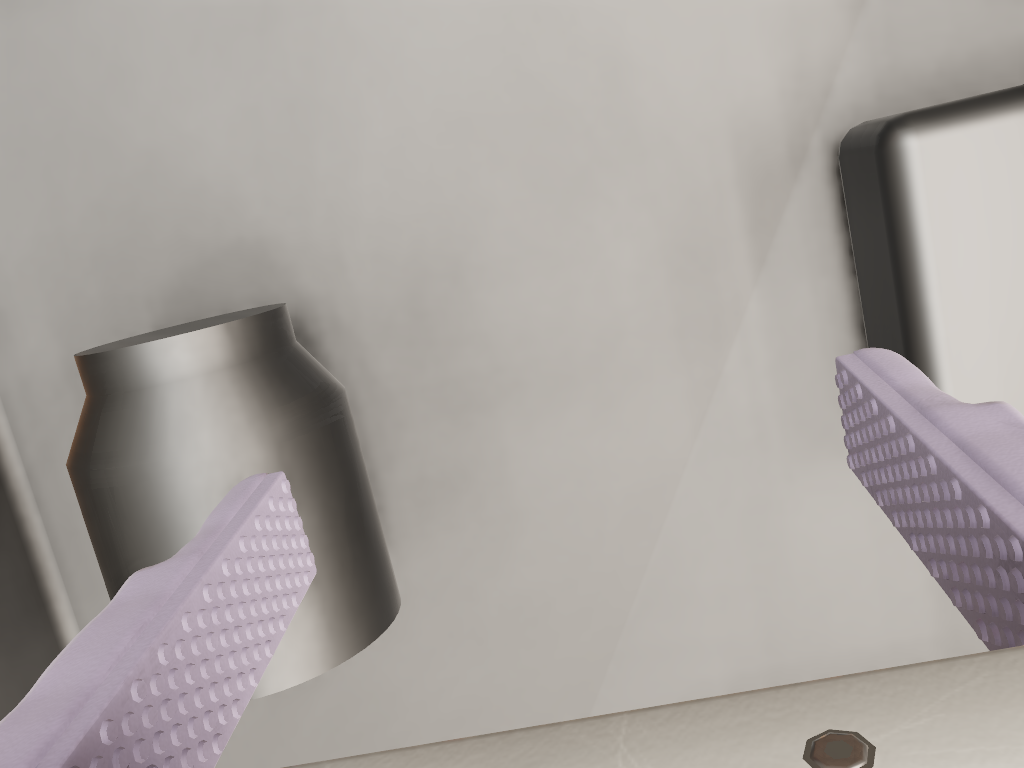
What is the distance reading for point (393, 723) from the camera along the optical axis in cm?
29.1

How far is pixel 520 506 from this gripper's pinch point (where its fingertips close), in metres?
0.095

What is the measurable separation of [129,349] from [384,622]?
9.1 centimetres

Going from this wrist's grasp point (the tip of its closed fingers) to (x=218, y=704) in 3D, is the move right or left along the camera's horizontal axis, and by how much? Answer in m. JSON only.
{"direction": "left", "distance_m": 0.056}

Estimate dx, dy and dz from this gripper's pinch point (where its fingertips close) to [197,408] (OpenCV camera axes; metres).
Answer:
(-0.081, -0.012, 0.021)

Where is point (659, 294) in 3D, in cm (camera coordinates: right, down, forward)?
(4.3, -2.6, 26.5)

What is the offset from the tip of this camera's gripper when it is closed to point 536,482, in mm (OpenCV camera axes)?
(-3, 12, 91)

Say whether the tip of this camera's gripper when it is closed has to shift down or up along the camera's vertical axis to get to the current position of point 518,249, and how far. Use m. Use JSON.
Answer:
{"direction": "up", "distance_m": 0.056}

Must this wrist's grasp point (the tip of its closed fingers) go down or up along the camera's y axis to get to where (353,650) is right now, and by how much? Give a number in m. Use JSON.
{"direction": "down", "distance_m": 0.048}

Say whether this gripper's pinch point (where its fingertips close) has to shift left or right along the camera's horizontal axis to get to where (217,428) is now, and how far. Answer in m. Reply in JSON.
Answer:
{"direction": "left", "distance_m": 0.076}

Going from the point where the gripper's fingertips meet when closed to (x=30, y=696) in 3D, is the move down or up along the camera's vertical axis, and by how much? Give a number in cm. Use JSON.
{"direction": "down", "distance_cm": 2.4}

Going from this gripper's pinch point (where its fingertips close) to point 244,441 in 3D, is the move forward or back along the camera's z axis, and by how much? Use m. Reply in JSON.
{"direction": "forward", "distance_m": 0.021}

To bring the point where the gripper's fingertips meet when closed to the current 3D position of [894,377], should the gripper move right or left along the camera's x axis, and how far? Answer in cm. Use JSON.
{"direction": "right", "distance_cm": 5.5}

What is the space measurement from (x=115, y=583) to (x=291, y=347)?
69mm

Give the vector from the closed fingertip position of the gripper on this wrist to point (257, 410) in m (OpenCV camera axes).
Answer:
(-0.068, -0.011, 0.025)

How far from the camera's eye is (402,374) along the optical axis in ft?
0.883

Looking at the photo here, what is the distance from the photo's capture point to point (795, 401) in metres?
0.271

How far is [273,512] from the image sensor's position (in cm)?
17.8

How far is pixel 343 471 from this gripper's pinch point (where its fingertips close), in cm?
6.6

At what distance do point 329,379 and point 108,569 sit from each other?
6.8 centimetres
